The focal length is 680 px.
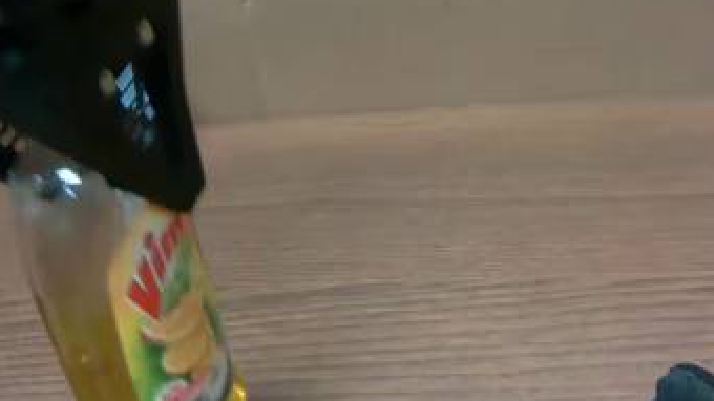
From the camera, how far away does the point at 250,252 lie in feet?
1.49

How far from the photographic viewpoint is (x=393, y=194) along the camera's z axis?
19.64 inches

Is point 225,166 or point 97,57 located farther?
point 225,166

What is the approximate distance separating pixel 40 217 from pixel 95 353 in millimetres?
50

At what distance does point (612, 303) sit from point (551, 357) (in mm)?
55

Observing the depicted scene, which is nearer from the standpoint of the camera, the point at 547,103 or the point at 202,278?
the point at 202,278

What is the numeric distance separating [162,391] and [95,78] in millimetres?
114

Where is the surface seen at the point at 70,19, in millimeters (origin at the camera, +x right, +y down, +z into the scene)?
(-65, -41, 149)

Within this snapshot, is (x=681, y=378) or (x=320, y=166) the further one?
(x=320, y=166)

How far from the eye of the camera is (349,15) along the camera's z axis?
0.59 m

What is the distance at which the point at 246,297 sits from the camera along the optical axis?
0.41 meters

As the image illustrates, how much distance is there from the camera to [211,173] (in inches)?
22.22

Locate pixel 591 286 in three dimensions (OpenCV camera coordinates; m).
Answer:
(0.129, 0.047, 0.387)

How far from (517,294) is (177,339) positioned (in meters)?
0.22

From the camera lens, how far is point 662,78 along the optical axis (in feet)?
1.92

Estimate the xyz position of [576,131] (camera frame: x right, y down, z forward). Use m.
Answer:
(0.175, -0.056, 0.550)

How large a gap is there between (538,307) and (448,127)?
23.8 cm

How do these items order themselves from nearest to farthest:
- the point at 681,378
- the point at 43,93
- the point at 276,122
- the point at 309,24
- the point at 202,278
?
the point at 681,378 < the point at 43,93 < the point at 202,278 < the point at 309,24 < the point at 276,122

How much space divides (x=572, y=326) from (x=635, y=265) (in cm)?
6.5

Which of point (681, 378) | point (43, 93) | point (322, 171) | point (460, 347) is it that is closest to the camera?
point (681, 378)

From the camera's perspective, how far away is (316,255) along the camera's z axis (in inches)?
17.48

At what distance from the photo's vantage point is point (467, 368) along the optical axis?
345mm

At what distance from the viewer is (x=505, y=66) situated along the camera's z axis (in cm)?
59.7
